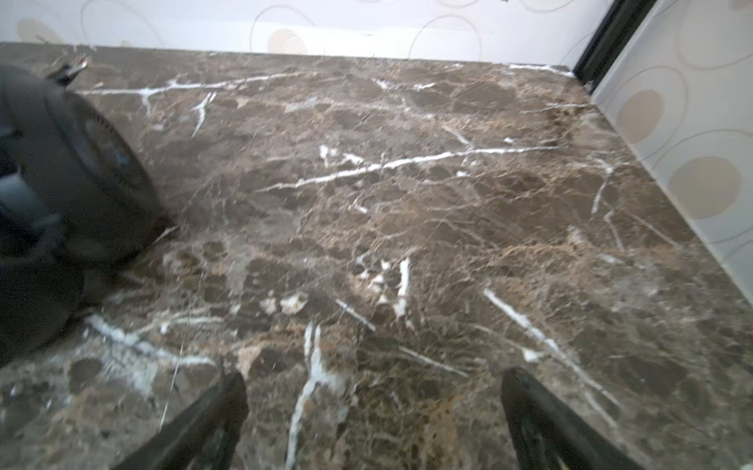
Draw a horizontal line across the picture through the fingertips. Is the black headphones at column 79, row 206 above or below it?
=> above
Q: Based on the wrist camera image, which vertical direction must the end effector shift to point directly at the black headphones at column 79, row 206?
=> up
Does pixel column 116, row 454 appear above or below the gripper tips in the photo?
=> below
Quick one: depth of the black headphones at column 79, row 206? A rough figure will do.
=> 13cm
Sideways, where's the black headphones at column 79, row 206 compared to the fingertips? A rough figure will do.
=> left by 15cm
